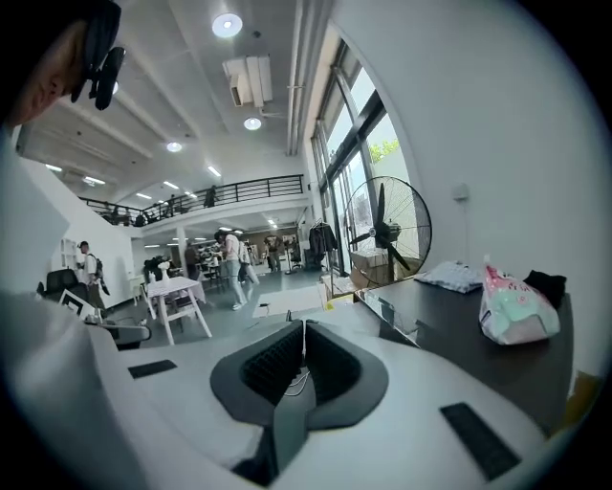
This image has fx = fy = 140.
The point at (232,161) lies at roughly 4.53 m from the camera.
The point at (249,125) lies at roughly 3.64 m from the camera.
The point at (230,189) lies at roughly 4.72 m from the camera.
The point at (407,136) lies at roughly 0.80 m from the camera.
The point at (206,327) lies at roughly 1.42 m from the camera.
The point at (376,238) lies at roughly 0.98 m from the camera.
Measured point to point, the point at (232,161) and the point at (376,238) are 5.70 m apart.
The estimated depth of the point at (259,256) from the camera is 5.38 m.
